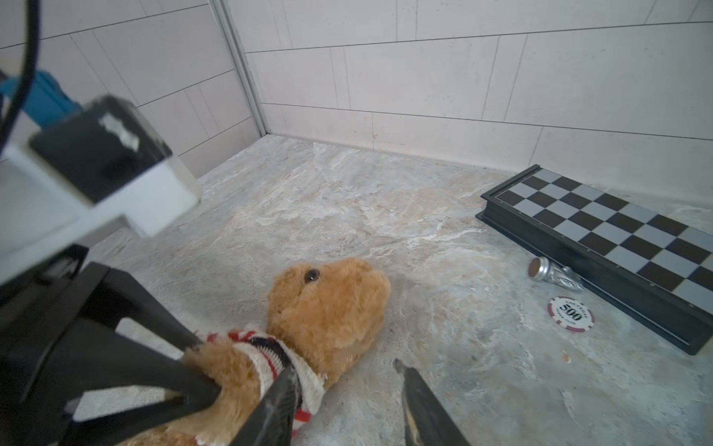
Prompt: To fix the centring error on the poker chip at column 570, row 313, should the camera be rotated left or right?
Response: right

Prompt: Suppose a sheet of paper hides the photo's left half. Would most of the chessboard at column 625, row 246 be hidden?
Response: no

Prompt: If things can only be pushed rightward in the camera's view, which of the teddy bear or the poker chip at column 570, row 313 should be pushed to widen the gap between them?
Response: the poker chip

